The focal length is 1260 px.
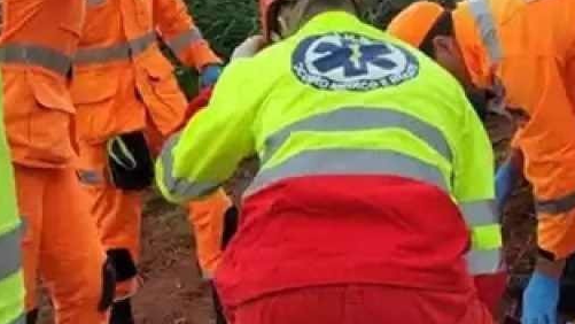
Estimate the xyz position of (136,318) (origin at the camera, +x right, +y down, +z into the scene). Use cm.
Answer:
(-54, 56, 471)

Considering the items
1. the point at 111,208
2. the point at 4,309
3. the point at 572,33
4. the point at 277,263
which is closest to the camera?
the point at 4,309

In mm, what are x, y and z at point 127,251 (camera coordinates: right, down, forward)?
(-553, 309, 4537)

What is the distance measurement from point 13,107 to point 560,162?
4.99 feet

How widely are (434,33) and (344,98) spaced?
0.78 meters

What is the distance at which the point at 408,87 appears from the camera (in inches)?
95.8

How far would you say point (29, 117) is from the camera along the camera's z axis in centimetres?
361

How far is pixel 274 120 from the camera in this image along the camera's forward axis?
2.44 m

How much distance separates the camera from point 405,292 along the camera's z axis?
2329mm

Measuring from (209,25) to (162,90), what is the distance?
8.53ft

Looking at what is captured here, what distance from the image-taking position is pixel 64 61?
3.77 metres

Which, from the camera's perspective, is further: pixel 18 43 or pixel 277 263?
pixel 18 43

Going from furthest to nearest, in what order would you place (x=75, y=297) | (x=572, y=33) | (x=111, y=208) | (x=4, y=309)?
(x=111, y=208), (x=75, y=297), (x=572, y=33), (x=4, y=309)

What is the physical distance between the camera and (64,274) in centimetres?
376

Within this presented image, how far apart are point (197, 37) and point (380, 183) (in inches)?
107

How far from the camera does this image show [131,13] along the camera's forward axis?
4.42 m

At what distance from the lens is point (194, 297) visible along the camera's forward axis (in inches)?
191

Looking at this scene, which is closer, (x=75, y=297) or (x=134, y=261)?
(x=75, y=297)

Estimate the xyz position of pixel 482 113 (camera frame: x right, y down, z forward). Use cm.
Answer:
(62, -15, 399)

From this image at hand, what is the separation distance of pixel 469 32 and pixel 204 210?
5.36ft

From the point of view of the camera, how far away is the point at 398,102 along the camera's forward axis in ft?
7.88

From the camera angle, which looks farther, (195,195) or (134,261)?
(134,261)

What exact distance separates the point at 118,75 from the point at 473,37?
160cm
